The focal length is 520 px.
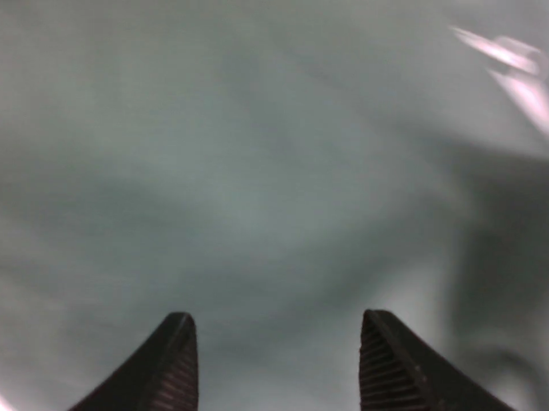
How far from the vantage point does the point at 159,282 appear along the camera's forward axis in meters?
0.18

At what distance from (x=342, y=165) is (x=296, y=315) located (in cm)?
5.3

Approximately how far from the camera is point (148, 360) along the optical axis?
91mm

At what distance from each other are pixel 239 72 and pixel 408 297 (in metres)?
0.09

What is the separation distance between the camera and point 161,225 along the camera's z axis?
183 mm

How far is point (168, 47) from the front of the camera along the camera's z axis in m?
0.18

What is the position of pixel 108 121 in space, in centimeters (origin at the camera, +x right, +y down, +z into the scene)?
(-5.9, -3.0, 18.4)

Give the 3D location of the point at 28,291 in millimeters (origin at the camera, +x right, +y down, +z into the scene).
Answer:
(-93, 32, 193)

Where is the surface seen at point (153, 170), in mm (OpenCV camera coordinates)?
(-43, -12, 182)

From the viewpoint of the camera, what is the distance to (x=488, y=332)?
17.3 centimetres

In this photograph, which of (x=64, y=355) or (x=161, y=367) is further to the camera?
(x=64, y=355)

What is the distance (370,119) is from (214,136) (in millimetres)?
52

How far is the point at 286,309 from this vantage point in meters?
0.18

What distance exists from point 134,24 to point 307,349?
0.13m

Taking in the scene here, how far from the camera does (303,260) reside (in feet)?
0.57

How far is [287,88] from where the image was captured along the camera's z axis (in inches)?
6.84

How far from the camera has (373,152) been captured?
170 mm

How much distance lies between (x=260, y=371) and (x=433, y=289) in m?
0.07

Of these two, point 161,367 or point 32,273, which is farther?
point 32,273

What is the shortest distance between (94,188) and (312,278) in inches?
3.34
